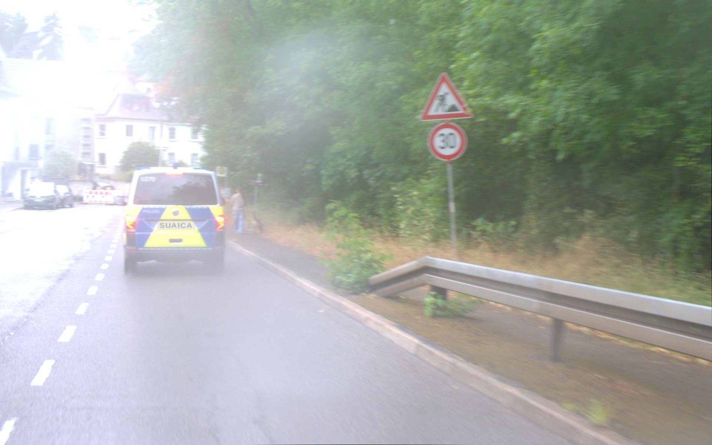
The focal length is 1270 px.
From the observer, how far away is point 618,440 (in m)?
7.12

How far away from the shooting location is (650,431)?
7.29 meters

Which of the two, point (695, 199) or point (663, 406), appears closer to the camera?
point (663, 406)

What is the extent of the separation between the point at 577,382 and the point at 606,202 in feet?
36.9

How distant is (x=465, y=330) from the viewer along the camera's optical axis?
1279cm

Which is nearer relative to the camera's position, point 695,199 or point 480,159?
point 695,199

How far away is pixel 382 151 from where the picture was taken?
107 feet

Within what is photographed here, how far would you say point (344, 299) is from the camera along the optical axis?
1678 centimetres

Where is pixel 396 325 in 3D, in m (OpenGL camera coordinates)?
(0.45, -1.13, -13.40)

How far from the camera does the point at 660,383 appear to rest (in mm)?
9358

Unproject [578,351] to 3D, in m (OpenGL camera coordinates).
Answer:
(2.01, -1.18, -11.36)

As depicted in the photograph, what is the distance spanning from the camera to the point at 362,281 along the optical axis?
1739cm

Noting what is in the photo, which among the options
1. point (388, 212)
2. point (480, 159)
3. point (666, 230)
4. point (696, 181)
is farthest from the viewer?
point (388, 212)

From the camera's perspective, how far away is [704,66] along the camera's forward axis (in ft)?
50.9

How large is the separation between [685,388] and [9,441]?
4.74 metres

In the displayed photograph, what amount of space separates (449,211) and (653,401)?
50.8ft

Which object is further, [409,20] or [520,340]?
[409,20]

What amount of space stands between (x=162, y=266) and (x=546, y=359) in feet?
42.2

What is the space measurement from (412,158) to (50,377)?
1866cm

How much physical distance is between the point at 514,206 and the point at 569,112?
888cm

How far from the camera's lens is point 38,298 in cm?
1796

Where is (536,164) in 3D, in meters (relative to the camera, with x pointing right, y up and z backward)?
(3.02, 0.87, -21.04)

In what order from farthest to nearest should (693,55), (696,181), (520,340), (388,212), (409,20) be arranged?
(388,212), (409,20), (696,181), (693,55), (520,340)
